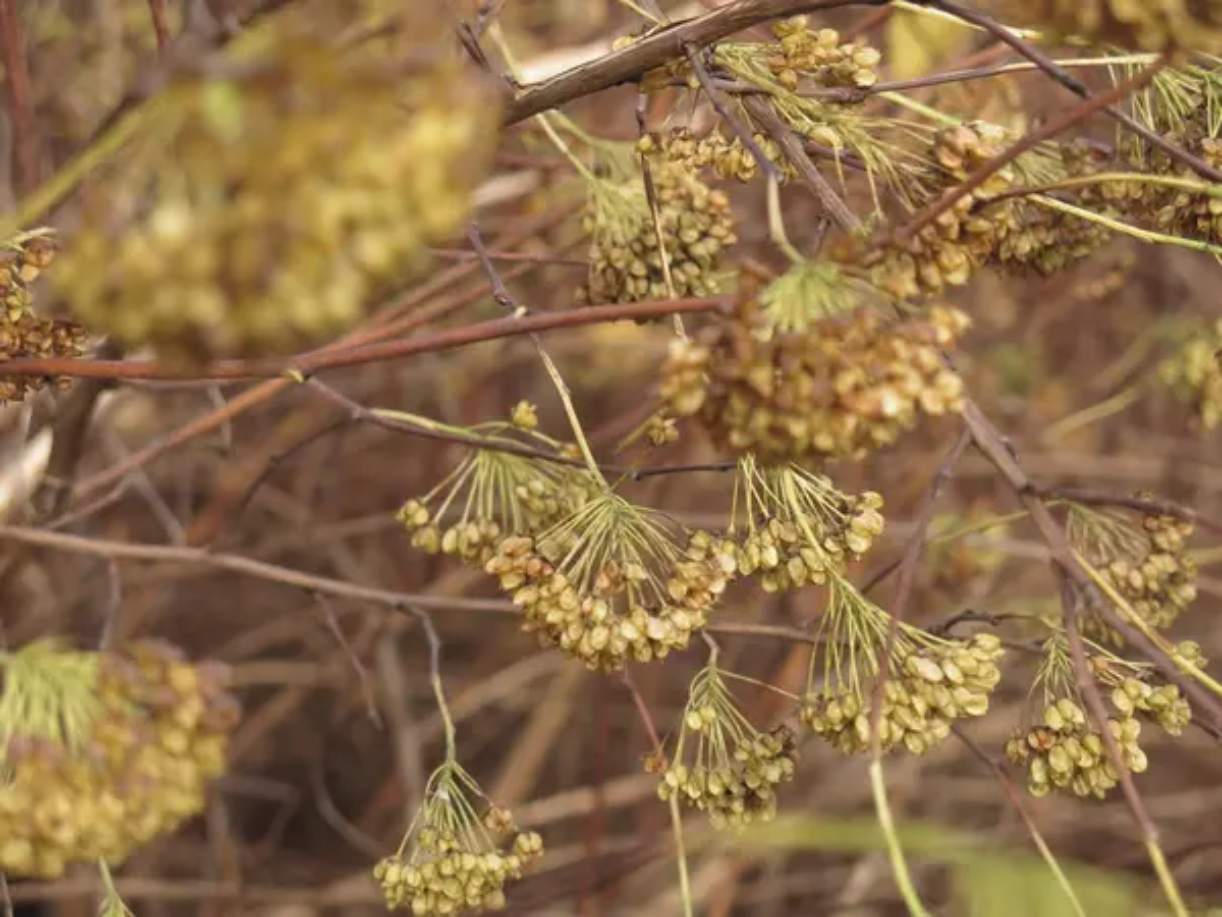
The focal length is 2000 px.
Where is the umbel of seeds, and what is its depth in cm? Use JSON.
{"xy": [815, 384], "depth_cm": 26.3}
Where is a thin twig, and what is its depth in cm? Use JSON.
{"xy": [351, 659], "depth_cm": 40.7}
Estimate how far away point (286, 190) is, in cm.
22.0
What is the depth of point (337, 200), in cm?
22.1
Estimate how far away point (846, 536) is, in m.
0.317
